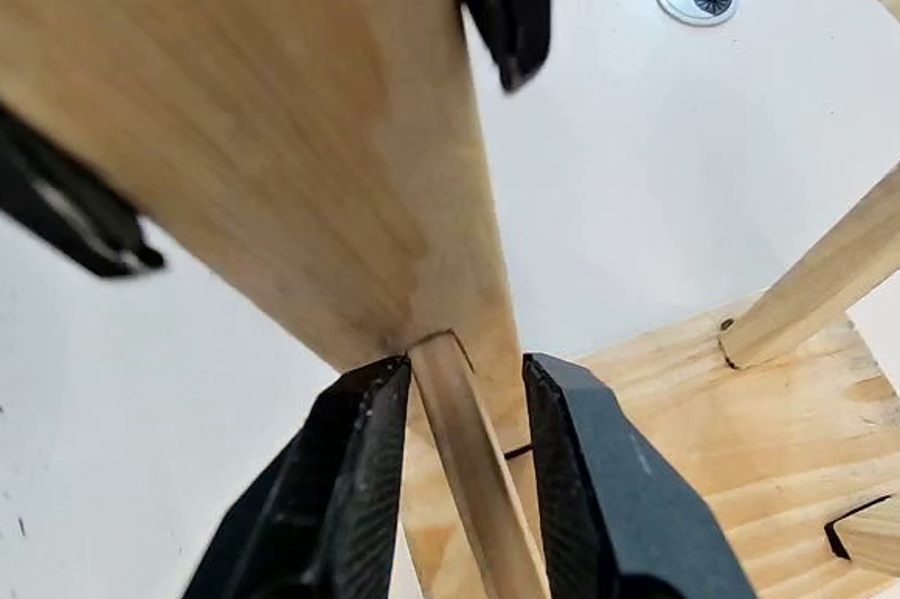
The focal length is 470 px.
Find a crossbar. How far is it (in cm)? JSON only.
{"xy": [472, 492], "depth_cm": 10.3}
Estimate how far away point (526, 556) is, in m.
0.100
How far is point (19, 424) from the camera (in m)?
0.247
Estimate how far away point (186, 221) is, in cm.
6.3
